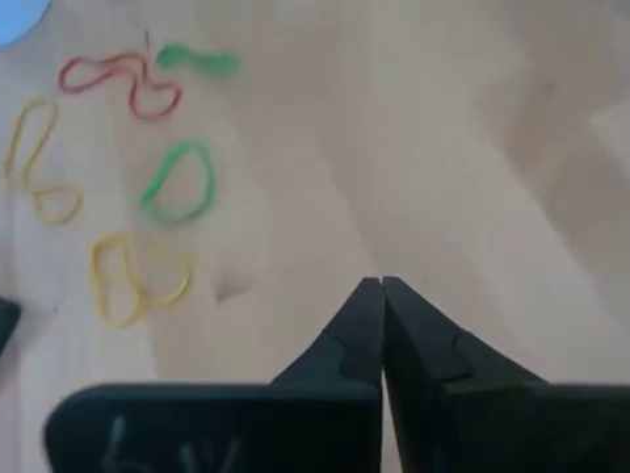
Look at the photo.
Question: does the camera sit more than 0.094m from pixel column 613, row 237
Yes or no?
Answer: Yes

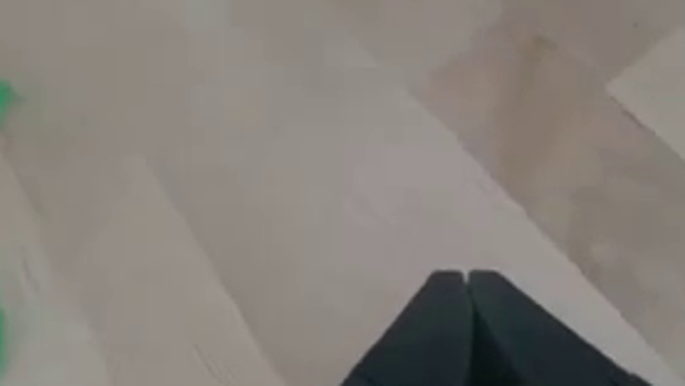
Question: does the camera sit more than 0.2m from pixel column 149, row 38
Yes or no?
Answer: Yes

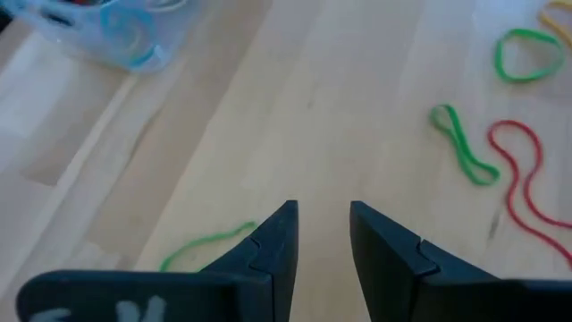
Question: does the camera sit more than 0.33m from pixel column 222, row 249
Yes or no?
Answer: No

